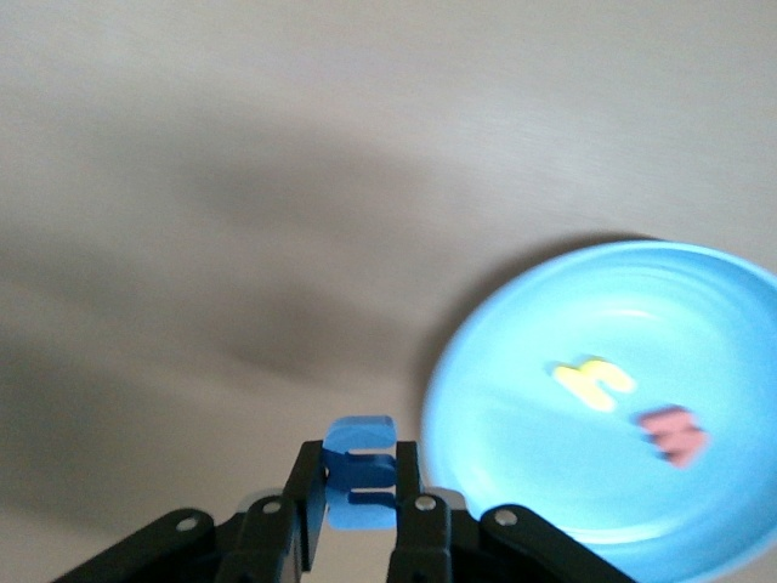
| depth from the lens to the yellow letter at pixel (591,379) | 0.243 meters |
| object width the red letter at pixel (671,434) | 0.024 meters |
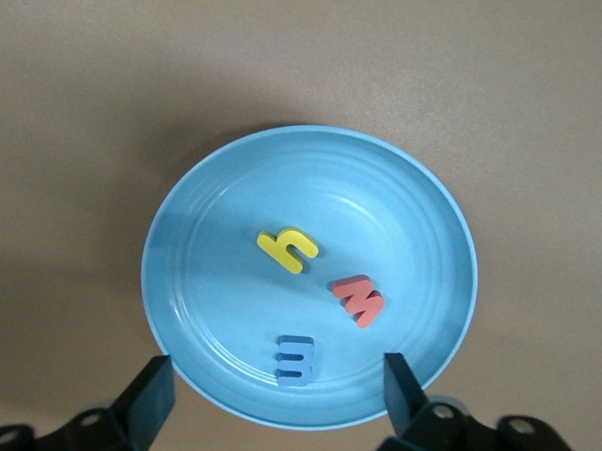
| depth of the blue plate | 0.229 meters |
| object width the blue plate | 0.193 meters |
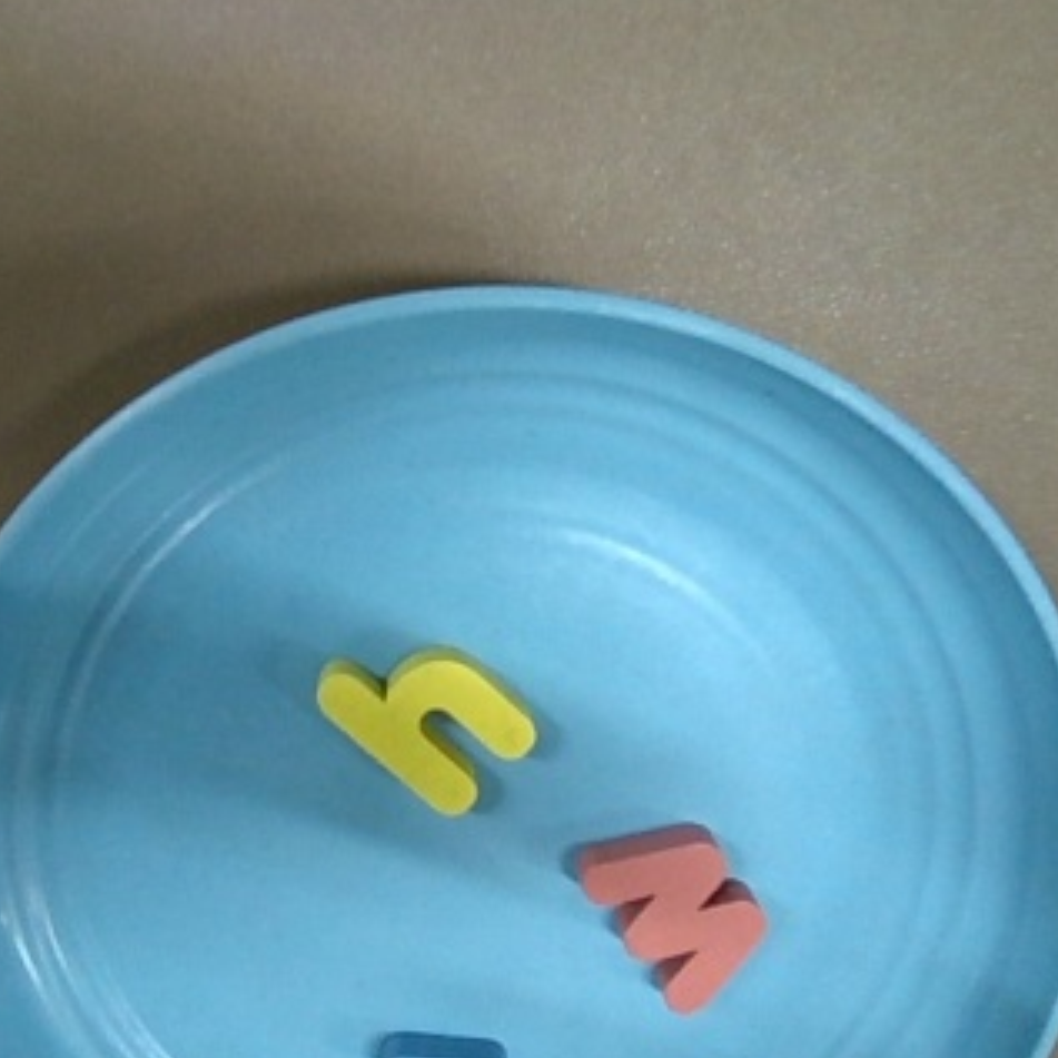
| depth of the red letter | 0.227 meters |
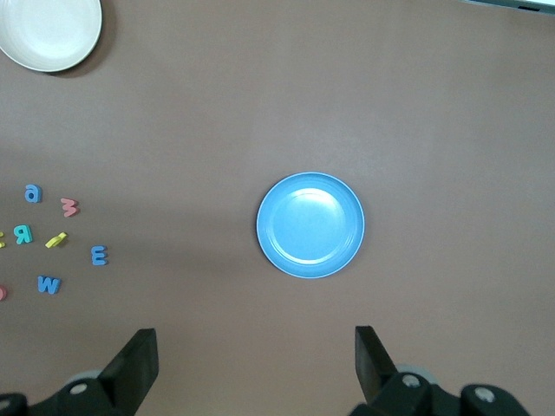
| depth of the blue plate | 0.631 meters |
